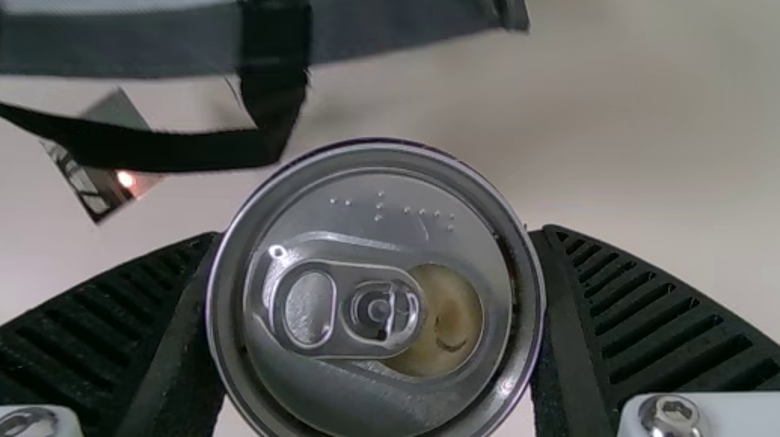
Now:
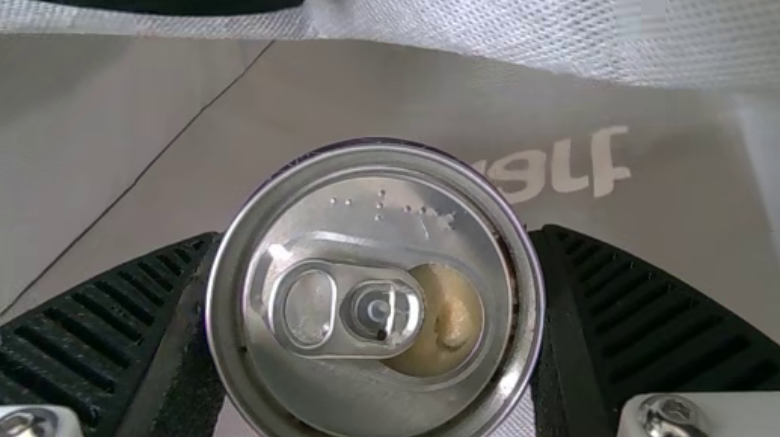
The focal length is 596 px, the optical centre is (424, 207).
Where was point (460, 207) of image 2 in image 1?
moved
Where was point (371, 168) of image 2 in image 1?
moved
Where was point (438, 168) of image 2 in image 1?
moved
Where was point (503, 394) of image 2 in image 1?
moved
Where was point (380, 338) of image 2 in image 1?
moved
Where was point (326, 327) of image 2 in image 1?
moved
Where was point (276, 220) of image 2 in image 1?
moved
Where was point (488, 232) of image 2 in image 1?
moved
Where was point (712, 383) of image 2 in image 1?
on the gripper
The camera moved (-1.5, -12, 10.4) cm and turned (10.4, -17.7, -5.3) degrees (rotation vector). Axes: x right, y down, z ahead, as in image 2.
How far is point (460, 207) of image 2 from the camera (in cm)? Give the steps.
In image 1: it moved, so can't triangulate
Estimated depth ≈ 10.0 cm
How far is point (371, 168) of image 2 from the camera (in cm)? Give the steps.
In image 1: it moved, so can't triangulate
Estimated depth ≈ 10.1 cm
